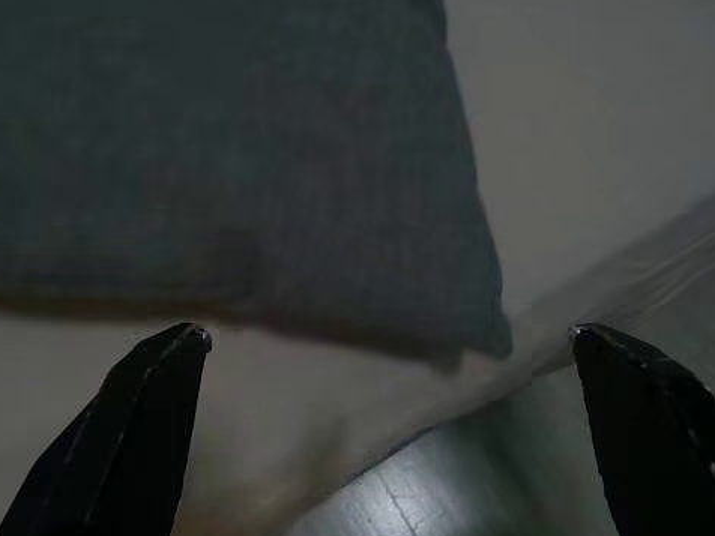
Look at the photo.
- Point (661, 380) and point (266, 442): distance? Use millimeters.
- 213 millimetres
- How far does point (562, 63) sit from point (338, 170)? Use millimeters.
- 250 millimetres
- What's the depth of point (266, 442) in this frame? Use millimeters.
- 272 millimetres
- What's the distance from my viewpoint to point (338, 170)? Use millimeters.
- 227 millimetres
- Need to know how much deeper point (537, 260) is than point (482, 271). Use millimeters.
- 92 millimetres
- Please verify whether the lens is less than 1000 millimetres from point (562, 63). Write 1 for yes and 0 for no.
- 1
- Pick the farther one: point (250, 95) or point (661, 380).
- point (250, 95)
